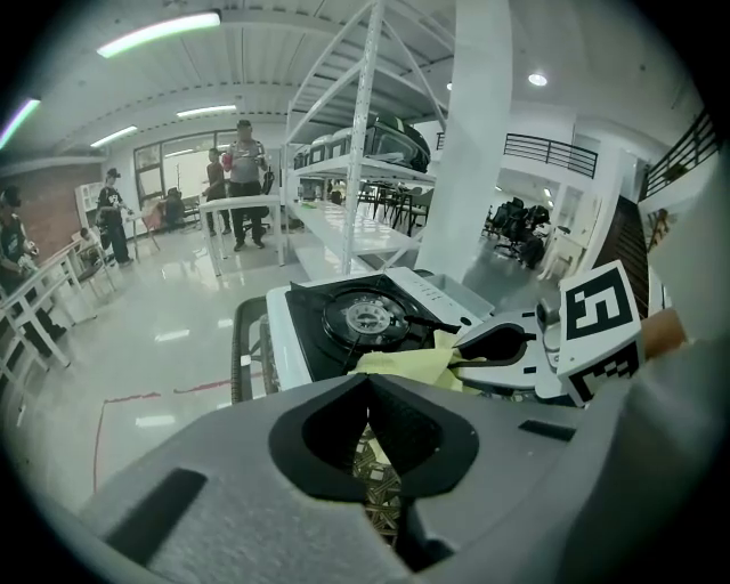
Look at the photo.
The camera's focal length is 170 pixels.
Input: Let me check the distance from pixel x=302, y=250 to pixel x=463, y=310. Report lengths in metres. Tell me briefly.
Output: 1.96 meters
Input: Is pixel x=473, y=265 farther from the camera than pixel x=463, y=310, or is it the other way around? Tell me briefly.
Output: I'd go with pixel x=473, y=265.
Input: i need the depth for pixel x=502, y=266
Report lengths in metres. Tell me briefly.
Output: Around 2.42 meters.
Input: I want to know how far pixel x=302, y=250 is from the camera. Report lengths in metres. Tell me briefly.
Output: Pixel x=302, y=250 sits about 1.96 meters away.
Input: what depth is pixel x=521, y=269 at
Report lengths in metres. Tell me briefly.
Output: I'd say 2.41 meters.
